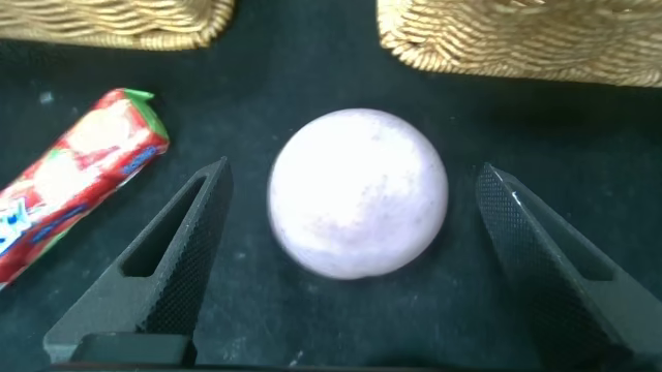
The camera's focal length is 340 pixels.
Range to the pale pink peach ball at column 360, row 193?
It's roughly 11.0 cm from the lens.
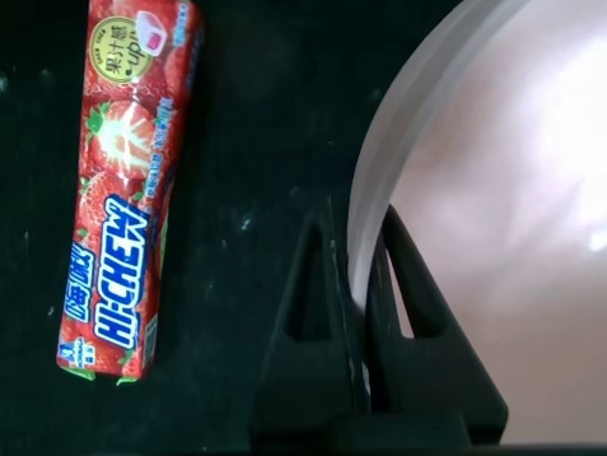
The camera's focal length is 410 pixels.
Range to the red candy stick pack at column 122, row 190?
It's roughly 12.5 cm from the lens.
